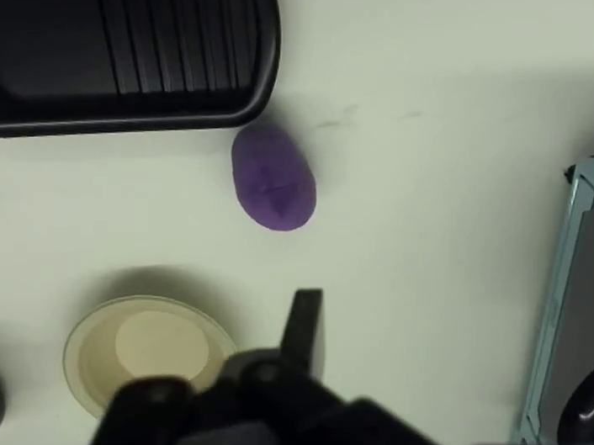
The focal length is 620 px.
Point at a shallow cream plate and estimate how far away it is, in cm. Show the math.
Pixel: (145, 336)
Edge pixels: (64, 369), (221, 329)
Size in pixels = sqrt((221 - 64)^2 + (369 - 329)^2) = 162 px
Real size: about 14.6 cm
Depth = focal length * real size / size in pixels = 620 * 14.6 / 162 = 55.9 cm
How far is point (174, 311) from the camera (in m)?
0.545
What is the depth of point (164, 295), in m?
0.570
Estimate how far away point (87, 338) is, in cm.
55.0
